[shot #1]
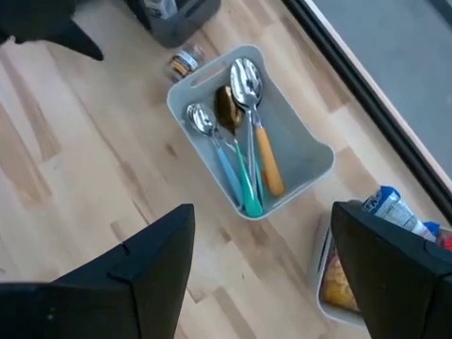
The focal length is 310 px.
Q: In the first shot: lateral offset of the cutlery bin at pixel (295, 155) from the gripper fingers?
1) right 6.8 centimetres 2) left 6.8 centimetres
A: 1) right 6.8 centimetres
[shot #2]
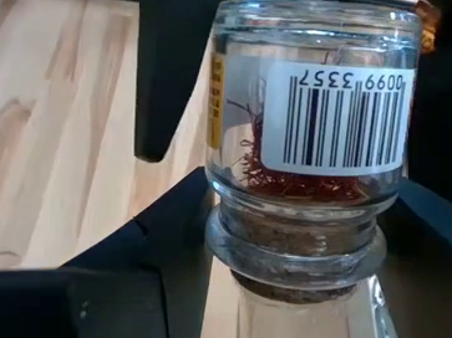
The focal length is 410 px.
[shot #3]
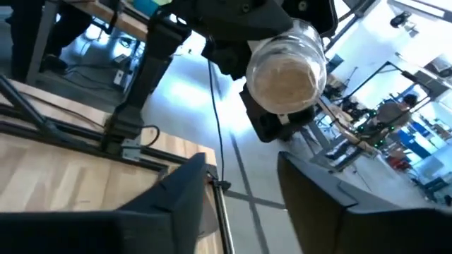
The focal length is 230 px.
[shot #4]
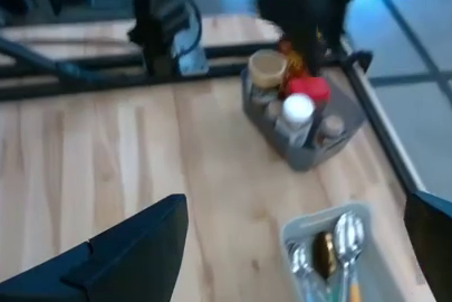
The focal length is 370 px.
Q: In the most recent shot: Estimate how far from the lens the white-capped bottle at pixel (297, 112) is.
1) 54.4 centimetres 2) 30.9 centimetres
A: 1) 54.4 centimetres
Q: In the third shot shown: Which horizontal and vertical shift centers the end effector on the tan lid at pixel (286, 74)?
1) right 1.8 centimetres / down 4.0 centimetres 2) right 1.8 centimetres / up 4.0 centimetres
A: 2) right 1.8 centimetres / up 4.0 centimetres
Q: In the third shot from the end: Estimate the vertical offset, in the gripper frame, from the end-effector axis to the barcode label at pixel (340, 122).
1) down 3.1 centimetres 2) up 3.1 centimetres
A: 2) up 3.1 centimetres
